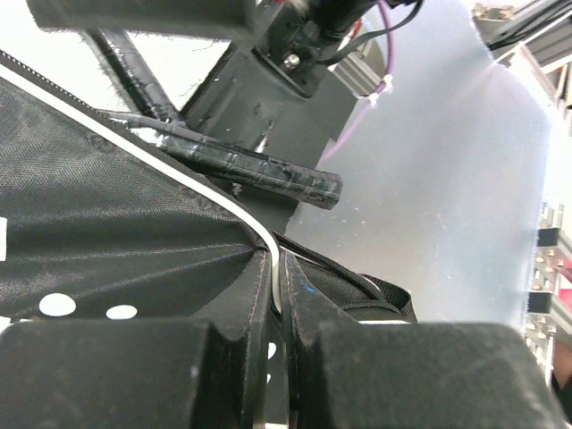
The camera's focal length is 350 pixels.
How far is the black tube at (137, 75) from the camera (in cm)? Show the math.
Actual span ≈ 2.3 cm
Edges: (122, 85), (149, 68)
Span in pixels = sqrt((149 - 122)^2 + (85 - 68)^2) = 32 px
Depth = focal length * actual span / span in pixels = 350 * 2.3 / 32 = 25.2 cm
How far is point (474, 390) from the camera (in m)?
0.030
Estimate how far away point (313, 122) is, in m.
0.334
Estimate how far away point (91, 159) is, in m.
0.132
